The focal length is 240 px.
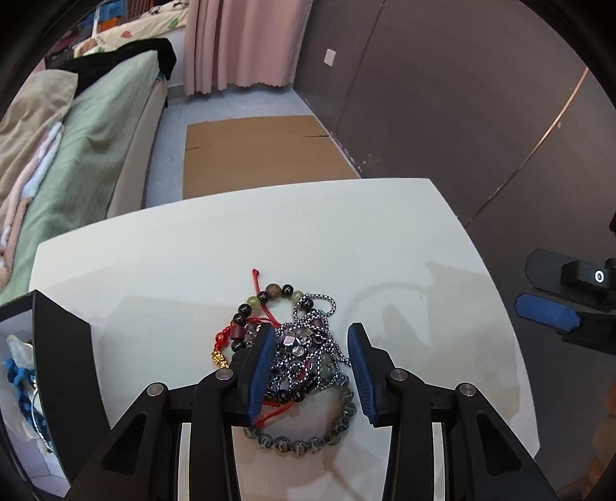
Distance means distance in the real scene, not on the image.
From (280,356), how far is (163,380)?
0.073 meters

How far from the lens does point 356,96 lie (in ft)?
2.550

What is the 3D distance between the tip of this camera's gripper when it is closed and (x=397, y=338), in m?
0.064

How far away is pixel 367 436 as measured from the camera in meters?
0.115

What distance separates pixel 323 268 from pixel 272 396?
0.091 m

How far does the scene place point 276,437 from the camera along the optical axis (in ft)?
0.349

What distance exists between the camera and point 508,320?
0.567ft

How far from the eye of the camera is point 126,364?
4.09 inches

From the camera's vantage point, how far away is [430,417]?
0.052 meters

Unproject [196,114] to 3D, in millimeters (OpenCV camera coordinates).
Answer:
(-604, -822, 967)

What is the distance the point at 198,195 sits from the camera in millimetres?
720

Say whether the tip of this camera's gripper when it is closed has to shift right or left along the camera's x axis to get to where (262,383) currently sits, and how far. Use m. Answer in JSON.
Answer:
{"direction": "left", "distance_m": 0.020}

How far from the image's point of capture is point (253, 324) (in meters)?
0.133

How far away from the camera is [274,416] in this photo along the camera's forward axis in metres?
0.113

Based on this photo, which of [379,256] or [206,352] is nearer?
[206,352]

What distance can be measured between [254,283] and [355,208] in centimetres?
10.8

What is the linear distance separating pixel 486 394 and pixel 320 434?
0.145 metres

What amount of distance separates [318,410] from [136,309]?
0.425 ft

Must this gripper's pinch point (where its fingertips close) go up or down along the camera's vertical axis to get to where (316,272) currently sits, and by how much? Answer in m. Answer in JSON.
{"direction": "up", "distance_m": 0.031}

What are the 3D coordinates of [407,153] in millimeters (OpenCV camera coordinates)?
(314, -367, 649)

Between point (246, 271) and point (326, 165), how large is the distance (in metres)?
0.874

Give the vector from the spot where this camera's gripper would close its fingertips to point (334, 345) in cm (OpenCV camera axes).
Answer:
(1.5, 1.1, 0.6)

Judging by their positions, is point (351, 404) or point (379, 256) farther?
point (379, 256)

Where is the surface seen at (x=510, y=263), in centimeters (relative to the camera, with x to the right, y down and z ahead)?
(47.8, -1.0, 41.5)

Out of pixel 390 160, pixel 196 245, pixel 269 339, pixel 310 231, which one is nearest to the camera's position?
pixel 269 339

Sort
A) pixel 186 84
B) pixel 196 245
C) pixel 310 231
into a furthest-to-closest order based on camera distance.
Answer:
pixel 186 84, pixel 310 231, pixel 196 245

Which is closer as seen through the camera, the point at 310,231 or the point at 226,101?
the point at 310,231
